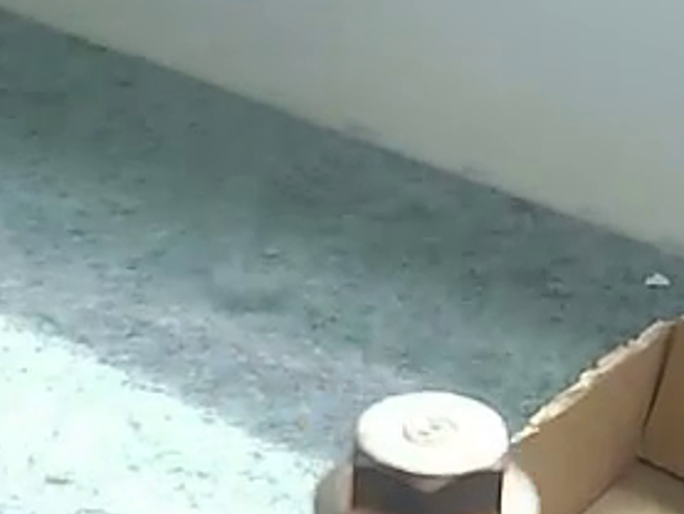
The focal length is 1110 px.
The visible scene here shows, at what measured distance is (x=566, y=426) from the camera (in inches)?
10.85

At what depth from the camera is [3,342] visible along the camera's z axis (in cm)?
36.8

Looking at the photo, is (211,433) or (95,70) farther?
(95,70)

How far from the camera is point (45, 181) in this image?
47.5 centimetres

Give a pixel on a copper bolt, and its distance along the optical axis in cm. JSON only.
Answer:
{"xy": [428, 483], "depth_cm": 10.1}

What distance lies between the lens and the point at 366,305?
0.408 meters

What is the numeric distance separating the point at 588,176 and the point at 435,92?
3.23 inches

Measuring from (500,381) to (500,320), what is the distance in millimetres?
43

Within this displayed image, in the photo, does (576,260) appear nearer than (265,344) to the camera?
No

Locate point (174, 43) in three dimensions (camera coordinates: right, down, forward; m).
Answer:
(-0.084, -0.107, 0.599)

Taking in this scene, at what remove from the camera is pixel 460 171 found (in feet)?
1.712

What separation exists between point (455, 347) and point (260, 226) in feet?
0.359

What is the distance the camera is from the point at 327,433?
335mm

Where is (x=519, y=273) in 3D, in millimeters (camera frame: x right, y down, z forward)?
(70, 6, 441)

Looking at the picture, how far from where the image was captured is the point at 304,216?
46.8cm

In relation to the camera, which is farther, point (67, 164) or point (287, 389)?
point (67, 164)

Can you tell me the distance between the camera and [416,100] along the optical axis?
0.524m
